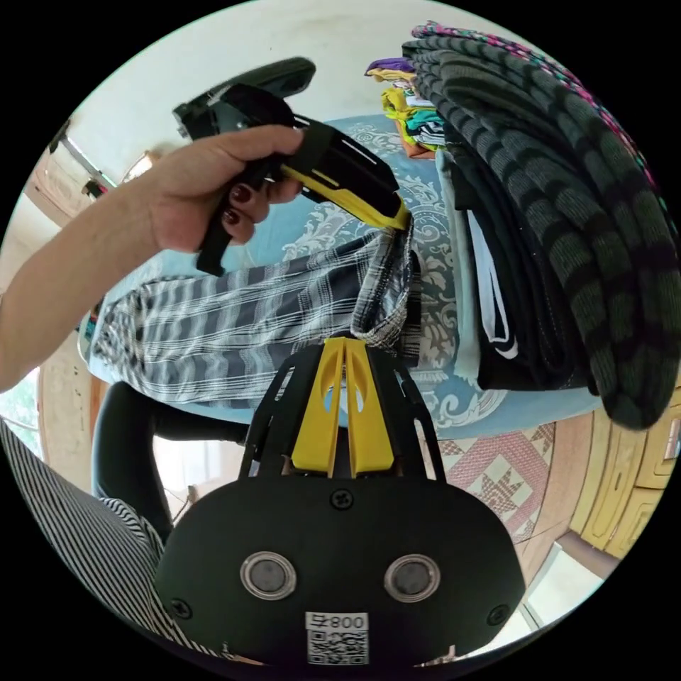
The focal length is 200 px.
Q1. depth of the spot at pixel <214, 303>
Roughly is fine.
A1. It's 241 millimeters away.

Q2. Depth-wise, how much farther is the spot at pixel <432, 222> than the spot at pixel <484, 218>? Roughly is fine.
A2. Roughly 98 millimeters.

Q3. Looking at this photo, is the spot at pixel <262, 257> or the spot at pixel <308, 325> farther from where the picture was taken?
A3. The spot at pixel <262, 257>, I'd say.

Q4. So how far away from us is the spot at pixel <425, 331> in this picture? Roughly is fine.
A4. 174 millimeters from the camera.

